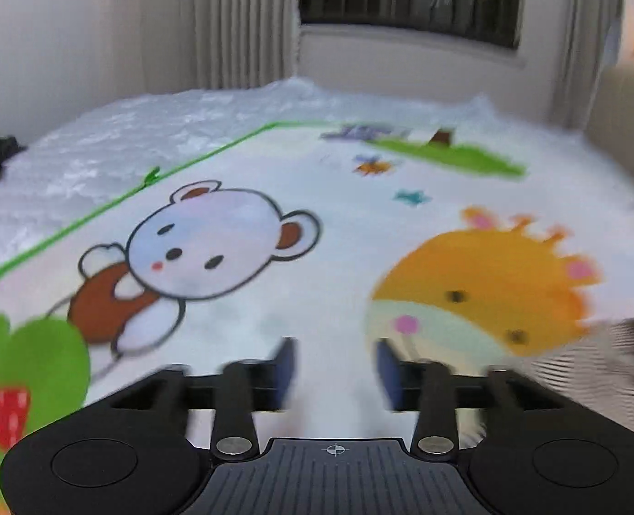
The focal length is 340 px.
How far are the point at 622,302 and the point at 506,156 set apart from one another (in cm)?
39.9

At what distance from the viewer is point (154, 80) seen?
1534 mm

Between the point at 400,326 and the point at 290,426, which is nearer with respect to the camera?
the point at 290,426

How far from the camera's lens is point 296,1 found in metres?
1.497

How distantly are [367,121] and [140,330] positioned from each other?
24.54 inches

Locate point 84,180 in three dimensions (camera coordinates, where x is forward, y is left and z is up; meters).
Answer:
(0.466, 0.393, 0.130)

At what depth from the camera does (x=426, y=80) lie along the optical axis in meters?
1.668

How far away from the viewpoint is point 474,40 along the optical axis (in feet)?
5.002

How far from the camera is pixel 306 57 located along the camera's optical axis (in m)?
1.765

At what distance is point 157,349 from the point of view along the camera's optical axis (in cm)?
21.5

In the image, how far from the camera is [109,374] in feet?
0.635

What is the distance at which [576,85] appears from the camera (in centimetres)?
123.2

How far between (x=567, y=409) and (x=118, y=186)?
53.2 cm

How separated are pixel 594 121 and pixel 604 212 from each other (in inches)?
30.31

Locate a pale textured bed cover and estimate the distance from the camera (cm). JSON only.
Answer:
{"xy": [118, 130], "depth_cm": 71.5}

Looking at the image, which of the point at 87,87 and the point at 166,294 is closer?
the point at 166,294

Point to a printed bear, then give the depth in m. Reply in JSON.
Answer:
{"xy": [209, 249], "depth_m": 0.310}

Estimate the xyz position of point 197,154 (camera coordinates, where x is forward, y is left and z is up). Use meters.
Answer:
(0.516, 0.196, 0.168)

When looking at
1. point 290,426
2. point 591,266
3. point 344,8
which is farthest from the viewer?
point 344,8

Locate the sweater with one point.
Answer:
[626, 364]
